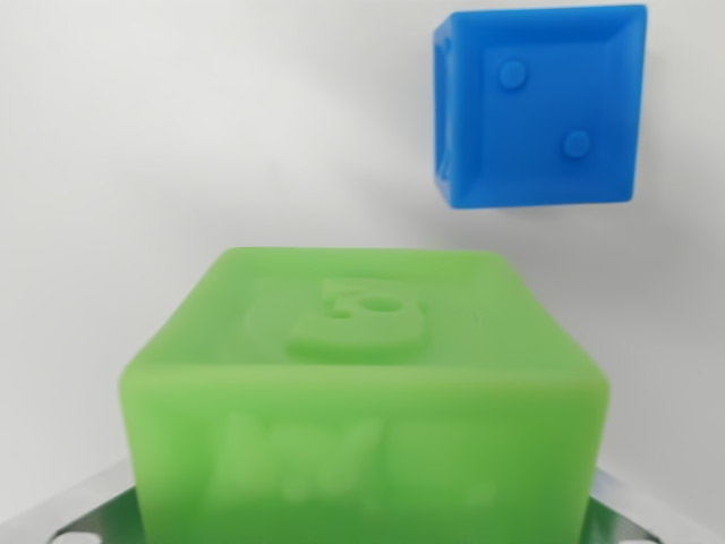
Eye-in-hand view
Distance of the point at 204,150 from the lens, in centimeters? Approx. 21.6 cm
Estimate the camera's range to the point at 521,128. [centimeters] Approx. 16.6 cm
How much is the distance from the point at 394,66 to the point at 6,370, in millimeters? Approx. 199 mm
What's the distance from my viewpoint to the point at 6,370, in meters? Approx. 0.239 m
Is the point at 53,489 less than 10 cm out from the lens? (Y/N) N
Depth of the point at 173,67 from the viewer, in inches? Approx. 8.2 in
